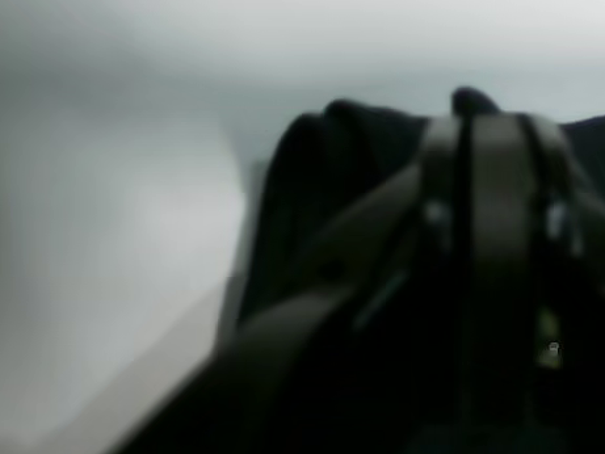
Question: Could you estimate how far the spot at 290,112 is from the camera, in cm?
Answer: Looks like 22.8 centimetres.

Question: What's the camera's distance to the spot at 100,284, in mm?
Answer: Its depth is about 230 millimetres.

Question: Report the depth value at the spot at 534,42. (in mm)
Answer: Its depth is about 220 millimetres.

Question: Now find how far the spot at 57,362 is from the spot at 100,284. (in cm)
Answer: That's roughly 2.4 centimetres.

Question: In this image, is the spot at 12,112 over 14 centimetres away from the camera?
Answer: yes

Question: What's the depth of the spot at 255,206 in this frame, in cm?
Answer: I'd estimate 22.6 centimetres.

